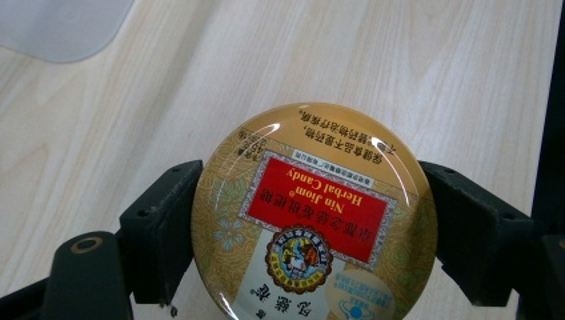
Tell me how far into the scene point [196, 111] sits, measured from the camera. Use cm. Digits only.
14.7

From this vantage point, how far off is point [425, 126], in cm? Digits only.
14.8

From this vantage point, how far off is point [411, 272], in cm? Digits only.
7.6

Which one's nearer, point [256, 202] or point [188, 156]?
point [256, 202]

